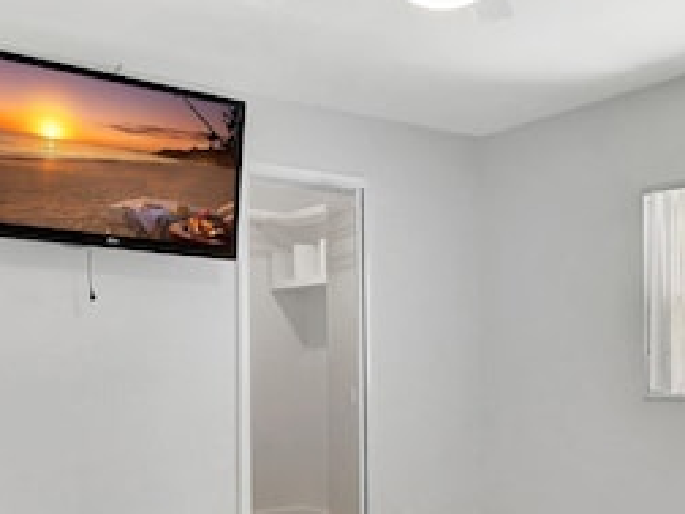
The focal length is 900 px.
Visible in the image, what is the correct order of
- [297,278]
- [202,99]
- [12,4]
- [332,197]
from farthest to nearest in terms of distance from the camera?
1. [297,278]
2. [332,197]
3. [202,99]
4. [12,4]

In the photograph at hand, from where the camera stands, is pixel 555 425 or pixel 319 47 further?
pixel 555 425

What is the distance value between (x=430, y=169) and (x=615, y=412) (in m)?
1.79

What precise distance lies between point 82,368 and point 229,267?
0.87 metres

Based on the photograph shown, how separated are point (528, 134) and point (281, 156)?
1431 millimetres

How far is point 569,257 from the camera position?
477cm

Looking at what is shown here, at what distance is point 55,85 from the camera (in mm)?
3947

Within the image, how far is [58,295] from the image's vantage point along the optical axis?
4113mm

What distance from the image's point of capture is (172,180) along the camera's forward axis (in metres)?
4.25

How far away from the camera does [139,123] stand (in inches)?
163

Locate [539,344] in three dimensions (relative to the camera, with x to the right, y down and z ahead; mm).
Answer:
(1108, 487, 4916)

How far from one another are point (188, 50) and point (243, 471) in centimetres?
198

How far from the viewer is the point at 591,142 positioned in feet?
15.4

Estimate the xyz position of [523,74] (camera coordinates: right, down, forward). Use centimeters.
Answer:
(86, -84, 426)

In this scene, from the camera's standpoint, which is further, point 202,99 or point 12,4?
point 202,99

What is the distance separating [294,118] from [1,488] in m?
2.29

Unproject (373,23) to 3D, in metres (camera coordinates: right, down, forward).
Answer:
(0.14, -0.91, 3.68)

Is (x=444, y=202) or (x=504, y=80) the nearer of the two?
(x=504, y=80)

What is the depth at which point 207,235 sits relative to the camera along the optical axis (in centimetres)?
435

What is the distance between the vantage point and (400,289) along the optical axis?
5.09 m

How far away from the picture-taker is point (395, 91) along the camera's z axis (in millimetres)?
4599

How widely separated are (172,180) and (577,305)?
84.5 inches

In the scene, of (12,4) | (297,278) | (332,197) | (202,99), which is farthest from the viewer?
(297,278)
